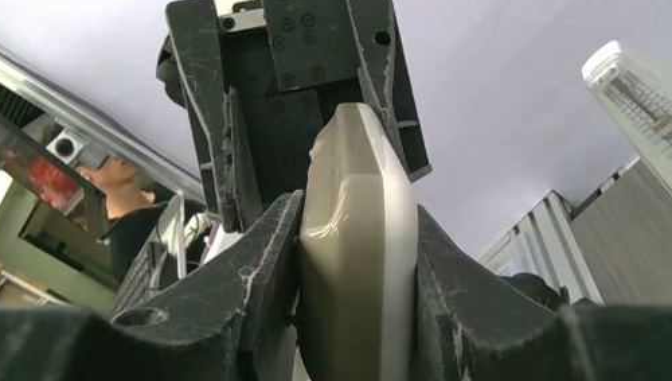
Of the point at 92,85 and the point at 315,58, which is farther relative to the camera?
the point at 92,85

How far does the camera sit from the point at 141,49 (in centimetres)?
74.9

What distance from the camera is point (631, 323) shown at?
0.034m

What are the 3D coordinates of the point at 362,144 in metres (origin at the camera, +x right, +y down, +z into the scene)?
(0.006, -0.010, 0.127)

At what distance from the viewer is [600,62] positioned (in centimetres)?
45.9

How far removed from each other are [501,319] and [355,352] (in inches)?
1.47

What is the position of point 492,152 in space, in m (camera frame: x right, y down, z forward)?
(0.211, -0.051, 0.771)

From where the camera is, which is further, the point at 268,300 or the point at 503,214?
the point at 503,214

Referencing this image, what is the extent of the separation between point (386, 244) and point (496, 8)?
2.097 ft

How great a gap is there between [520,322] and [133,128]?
796mm

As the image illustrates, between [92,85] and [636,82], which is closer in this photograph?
[636,82]

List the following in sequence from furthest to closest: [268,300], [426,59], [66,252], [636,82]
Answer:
1. [66,252]
2. [426,59]
3. [636,82]
4. [268,300]

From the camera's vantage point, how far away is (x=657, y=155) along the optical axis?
47.3cm

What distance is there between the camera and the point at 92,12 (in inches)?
28.75

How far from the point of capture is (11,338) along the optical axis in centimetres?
3.5

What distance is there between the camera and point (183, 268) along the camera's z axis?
0.761 metres

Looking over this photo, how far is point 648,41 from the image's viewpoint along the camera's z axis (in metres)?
0.667

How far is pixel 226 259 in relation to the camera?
102 millimetres

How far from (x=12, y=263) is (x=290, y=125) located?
414.4 cm

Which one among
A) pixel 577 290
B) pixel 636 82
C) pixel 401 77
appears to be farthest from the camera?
pixel 577 290

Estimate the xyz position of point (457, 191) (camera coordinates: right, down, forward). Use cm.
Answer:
(17.0, 0.1, 80.9)

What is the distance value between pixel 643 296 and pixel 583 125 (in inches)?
10.30

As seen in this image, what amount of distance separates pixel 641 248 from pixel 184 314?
61.0 centimetres
